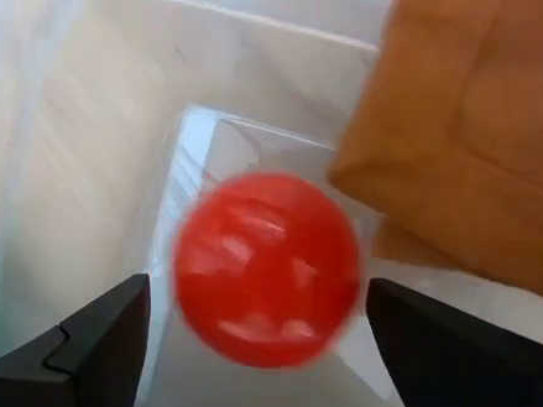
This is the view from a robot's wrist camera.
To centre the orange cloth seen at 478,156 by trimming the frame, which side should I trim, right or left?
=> left
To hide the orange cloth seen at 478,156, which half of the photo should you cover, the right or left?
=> right
